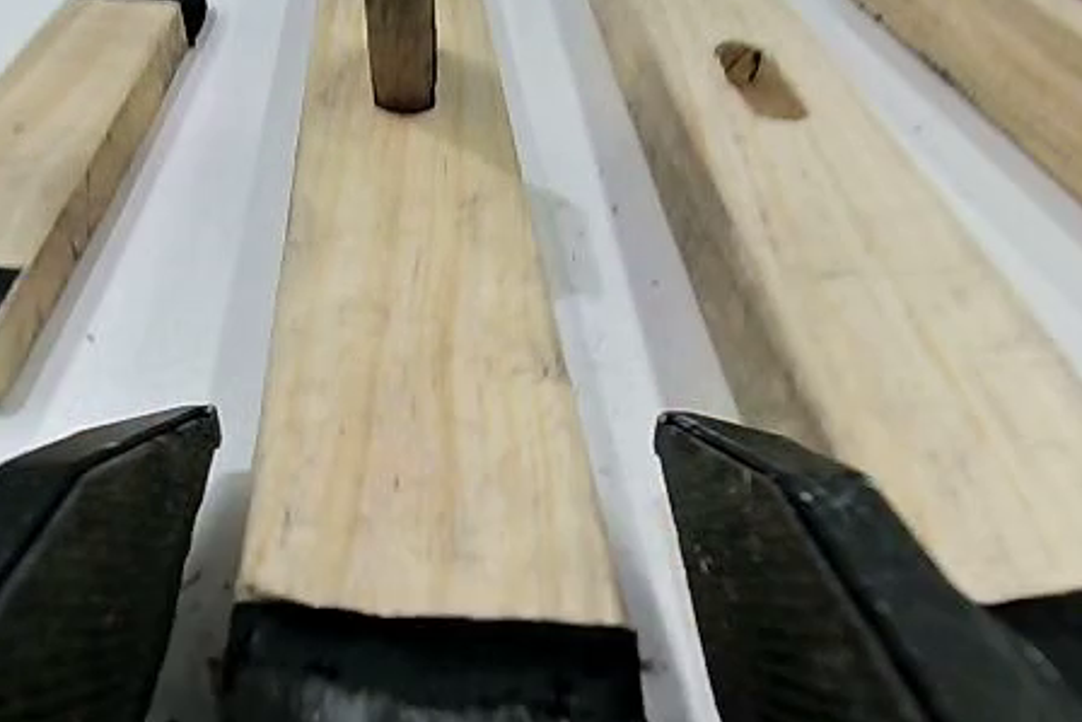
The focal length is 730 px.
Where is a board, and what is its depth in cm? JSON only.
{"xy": [875, 344], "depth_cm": 10.1}
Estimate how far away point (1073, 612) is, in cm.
7.9
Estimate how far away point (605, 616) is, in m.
0.075
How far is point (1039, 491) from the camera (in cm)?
8.7
